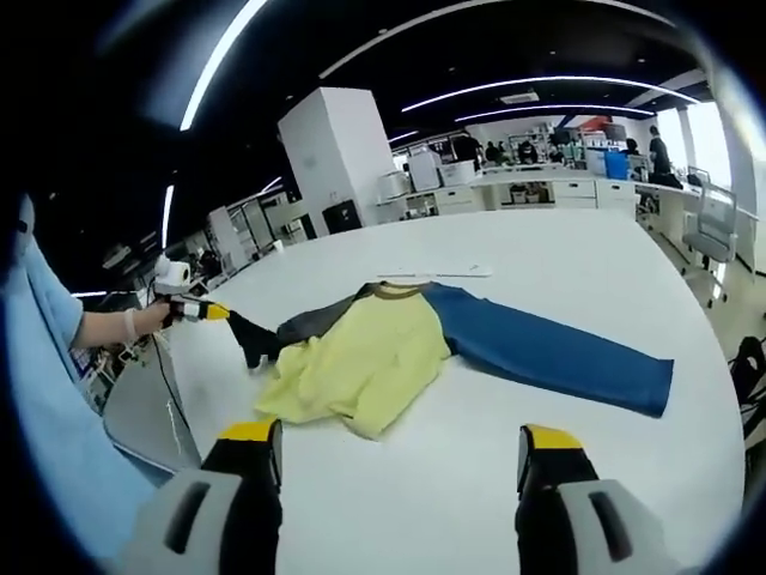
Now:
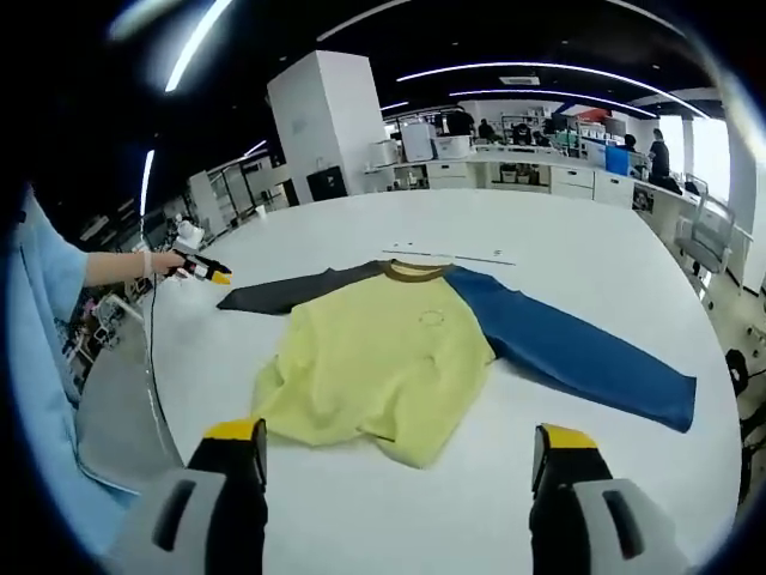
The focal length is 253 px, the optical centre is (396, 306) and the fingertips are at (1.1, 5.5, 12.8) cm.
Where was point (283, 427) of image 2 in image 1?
[276, 410]
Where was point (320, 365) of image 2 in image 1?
[310, 365]
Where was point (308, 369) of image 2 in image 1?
[301, 368]
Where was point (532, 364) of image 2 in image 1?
[481, 357]
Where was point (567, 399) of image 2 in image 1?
[515, 387]
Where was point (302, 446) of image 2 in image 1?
[287, 424]
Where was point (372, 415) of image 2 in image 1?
[343, 399]
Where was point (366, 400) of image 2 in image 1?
[341, 389]
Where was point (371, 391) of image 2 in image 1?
[346, 382]
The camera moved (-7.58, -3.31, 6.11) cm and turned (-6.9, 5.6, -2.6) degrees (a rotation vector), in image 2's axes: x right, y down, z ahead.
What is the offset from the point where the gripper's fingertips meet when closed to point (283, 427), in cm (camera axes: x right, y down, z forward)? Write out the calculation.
Match in image 1: (276, 410)
Lens distortion: noticeable, but triangulation still works here
Without the rotation = (276, 410) rotated by (6.9, -5.6, 2.6) degrees = (246, 374)
Parallax in y = 374 - 427 = -53 px
Pixels from centre = 374 - 306 = 68 px
Depth = (focal length × move down - pixels from centre × move ahead) / parallax = (253 × (-3.31) - 68 × 6.11) / (-53) = (-837.43 - 415.48) / (-53) = -1252.91 / (-53) = 23.6 cm
Right of the camera ≈ -12.5 cm
Down from the camera ≈ 13.3 cm
From the fingertips = (right, down, depth) - fingertips = (-12.5, 13.3, 23.6) - (1.1, 5.5, 12.8) = (-13.6, 7.8, 10.8) cm
Is that point where the fingertips would close? no
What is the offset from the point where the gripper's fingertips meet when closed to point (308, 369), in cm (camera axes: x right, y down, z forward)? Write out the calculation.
Match in image 1: (301, 368)
Lens distortion: too large to triangulate
Estimated depth ≈ 28.6 cm
Right of the camera ≈ -10.7 cm
Down from the camera ≈ 7.7 cm
From the fingertips = (right, down, depth) - fingertips = (-10.7, 7.7, 28.6) - (1.1, 5.5, 12.8) = (-11.8, 2.2, 15.8) cm
Is that point where the fingertips would close? no
